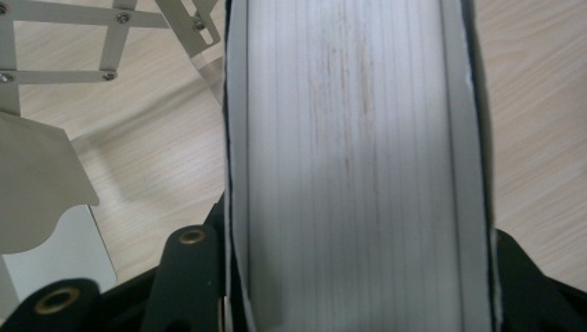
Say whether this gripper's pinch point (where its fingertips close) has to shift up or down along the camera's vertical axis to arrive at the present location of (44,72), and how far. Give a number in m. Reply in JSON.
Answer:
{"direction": "up", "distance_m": 0.068}

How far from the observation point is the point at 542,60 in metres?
0.303

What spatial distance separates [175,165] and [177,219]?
5.0 centimetres

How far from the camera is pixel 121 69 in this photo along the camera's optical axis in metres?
0.286

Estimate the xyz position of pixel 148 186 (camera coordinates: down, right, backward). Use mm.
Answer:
(19, -135, -280)

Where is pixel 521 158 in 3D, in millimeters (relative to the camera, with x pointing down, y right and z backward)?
(-8, 225, -295)

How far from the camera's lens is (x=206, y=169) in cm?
28.3

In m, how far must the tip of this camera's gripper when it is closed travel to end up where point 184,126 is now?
0.210

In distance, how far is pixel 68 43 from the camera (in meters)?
0.285

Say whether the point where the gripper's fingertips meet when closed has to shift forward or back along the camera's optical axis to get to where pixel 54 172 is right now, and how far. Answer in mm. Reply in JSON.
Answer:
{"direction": "forward", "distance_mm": 110}

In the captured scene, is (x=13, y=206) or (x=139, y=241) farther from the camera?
(x=139, y=241)

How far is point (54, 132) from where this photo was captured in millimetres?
246

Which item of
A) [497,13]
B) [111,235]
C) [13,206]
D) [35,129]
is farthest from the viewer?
[497,13]

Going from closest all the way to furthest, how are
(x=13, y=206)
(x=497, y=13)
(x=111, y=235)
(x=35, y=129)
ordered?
(x=13, y=206)
(x=35, y=129)
(x=111, y=235)
(x=497, y=13)

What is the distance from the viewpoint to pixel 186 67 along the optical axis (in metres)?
0.288

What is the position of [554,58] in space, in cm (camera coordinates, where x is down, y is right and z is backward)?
(-10.9, 26.5, -30.3)

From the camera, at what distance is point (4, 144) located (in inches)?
7.56

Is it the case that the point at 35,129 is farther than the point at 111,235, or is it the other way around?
the point at 111,235

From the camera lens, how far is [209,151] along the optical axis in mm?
284

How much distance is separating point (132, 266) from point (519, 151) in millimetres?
388

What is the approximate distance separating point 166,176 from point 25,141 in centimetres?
10.3

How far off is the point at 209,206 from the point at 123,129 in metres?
0.110

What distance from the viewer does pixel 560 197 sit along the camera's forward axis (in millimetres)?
294

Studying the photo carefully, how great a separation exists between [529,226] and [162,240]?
35.1 cm

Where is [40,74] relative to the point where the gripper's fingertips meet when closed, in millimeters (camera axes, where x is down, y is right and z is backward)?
(-67, -172, -78)

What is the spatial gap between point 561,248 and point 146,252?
397 mm
